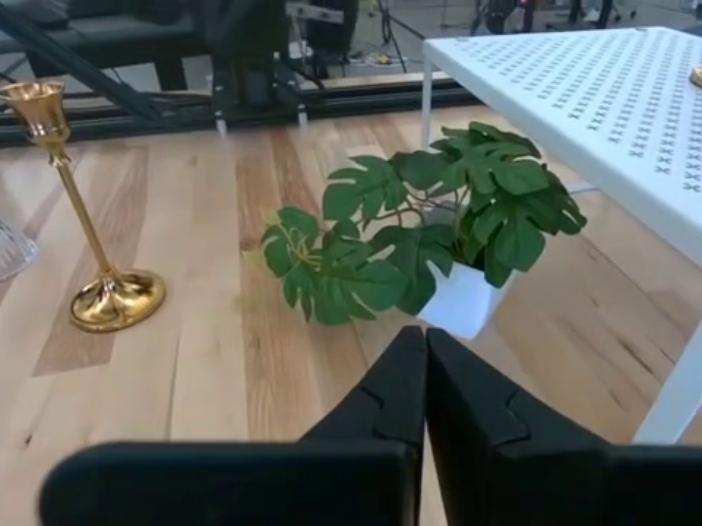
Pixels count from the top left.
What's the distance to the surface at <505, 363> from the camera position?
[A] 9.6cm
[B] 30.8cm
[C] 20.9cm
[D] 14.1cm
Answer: [B] 30.8cm
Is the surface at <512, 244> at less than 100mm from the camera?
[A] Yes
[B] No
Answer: [B] No
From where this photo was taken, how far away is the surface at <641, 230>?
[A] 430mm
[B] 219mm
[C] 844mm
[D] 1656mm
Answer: [A] 430mm
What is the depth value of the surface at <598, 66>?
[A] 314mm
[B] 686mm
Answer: [A] 314mm
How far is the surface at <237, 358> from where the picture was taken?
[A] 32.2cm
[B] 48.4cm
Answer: [A] 32.2cm
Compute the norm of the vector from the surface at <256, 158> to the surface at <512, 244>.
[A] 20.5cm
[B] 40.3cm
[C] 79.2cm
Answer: [B] 40.3cm
